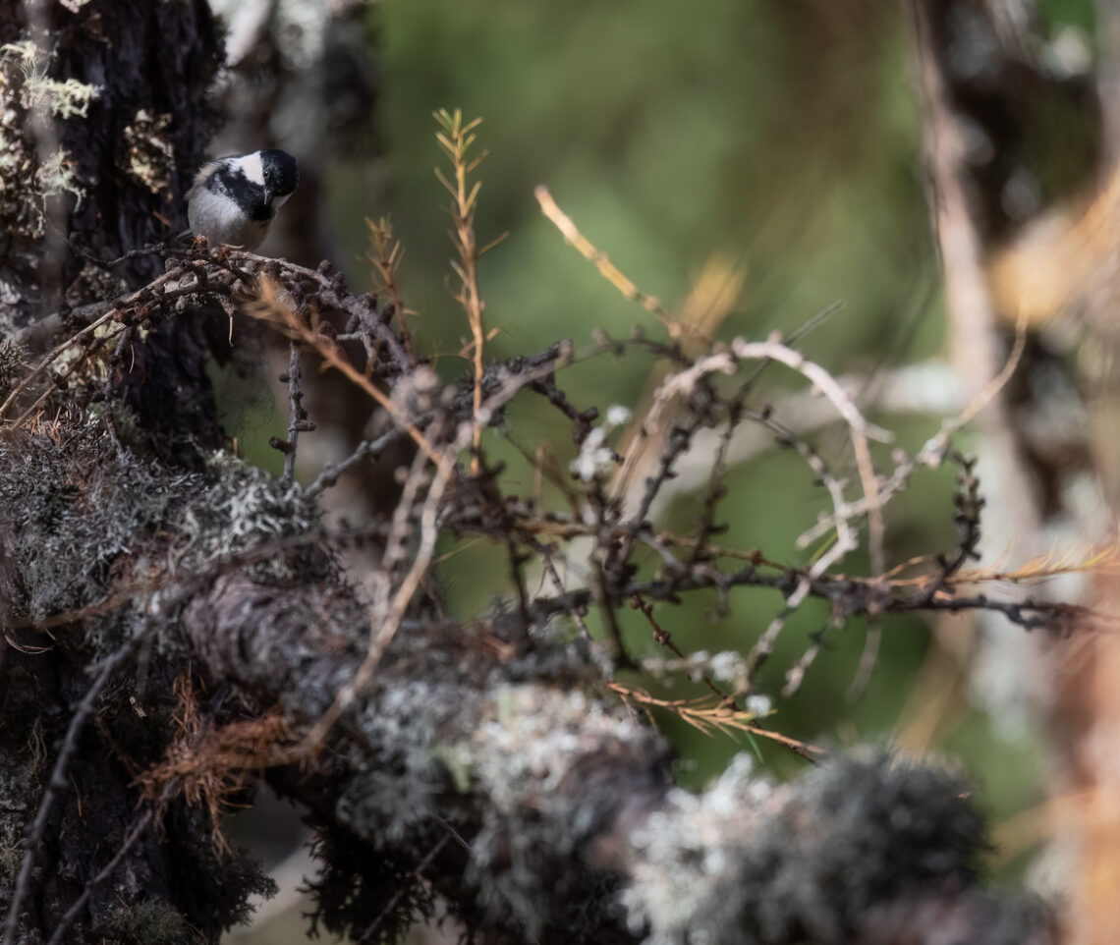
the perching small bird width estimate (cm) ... 5
